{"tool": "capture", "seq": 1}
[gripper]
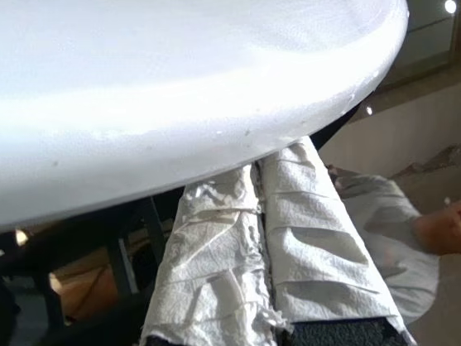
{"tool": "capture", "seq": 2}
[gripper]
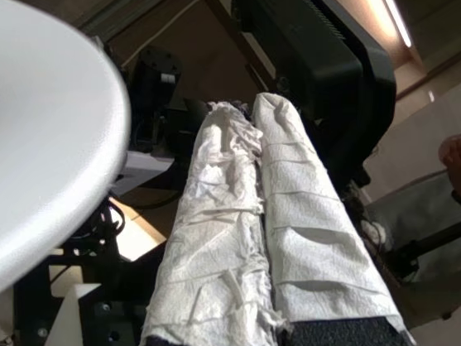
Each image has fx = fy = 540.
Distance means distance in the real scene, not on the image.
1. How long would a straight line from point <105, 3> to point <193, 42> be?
25cm
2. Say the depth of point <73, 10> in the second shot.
120cm
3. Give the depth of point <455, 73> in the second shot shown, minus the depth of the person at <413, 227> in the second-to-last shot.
32cm
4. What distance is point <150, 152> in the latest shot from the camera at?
66cm
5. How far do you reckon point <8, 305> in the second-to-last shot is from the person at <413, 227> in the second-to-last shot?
134cm
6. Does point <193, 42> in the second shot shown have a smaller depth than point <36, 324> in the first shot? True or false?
False
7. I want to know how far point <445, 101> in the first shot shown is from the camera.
208cm
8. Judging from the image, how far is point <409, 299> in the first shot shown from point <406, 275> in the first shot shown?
7cm
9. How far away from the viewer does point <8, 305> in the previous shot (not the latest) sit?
35cm
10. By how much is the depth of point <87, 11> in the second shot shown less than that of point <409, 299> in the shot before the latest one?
31cm
